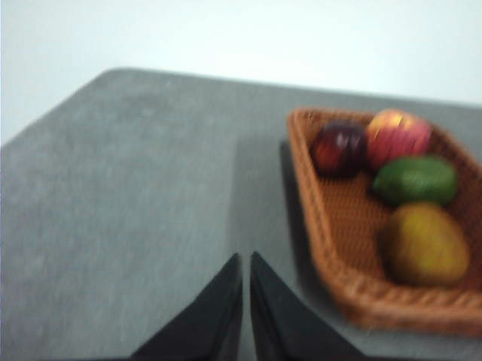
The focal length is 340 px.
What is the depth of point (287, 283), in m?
0.273
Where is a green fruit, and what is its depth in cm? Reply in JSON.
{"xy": [409, 178], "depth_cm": 33.3}
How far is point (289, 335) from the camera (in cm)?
7.3
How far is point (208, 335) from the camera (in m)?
0.074
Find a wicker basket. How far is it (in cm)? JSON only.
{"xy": [343, 218], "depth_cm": 33.6}
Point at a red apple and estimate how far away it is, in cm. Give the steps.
Pixel: (397, 133)
Edges: (368, 144), (428, 123)
Apparent size = √((428 - 368)² + (144 - 123)²) = 64 px
Real size ≈ 7.5 cm
Distance from the camera = focal length · real size / apparent size = 340 · 7.5 / 64 = 39.8 cm
